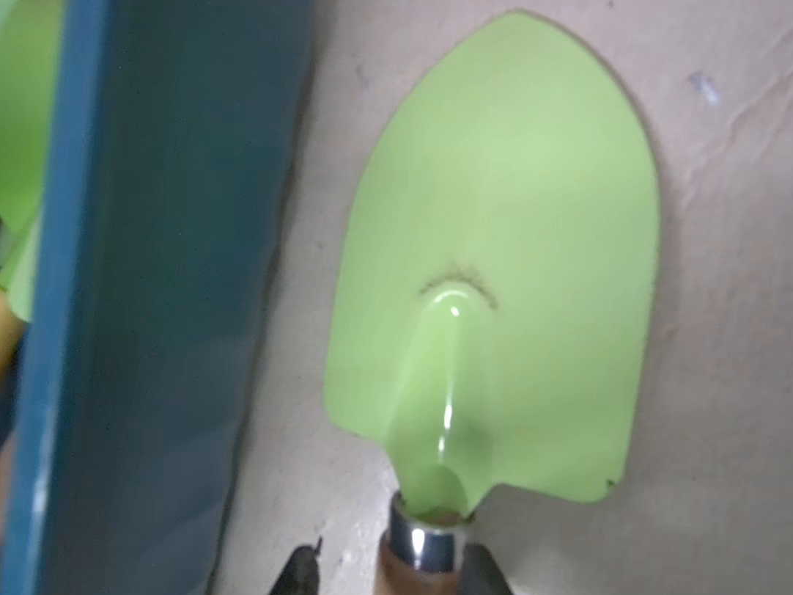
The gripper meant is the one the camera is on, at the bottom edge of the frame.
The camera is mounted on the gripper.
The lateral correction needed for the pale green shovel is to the right.
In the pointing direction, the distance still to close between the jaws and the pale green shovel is 0.03 metres.
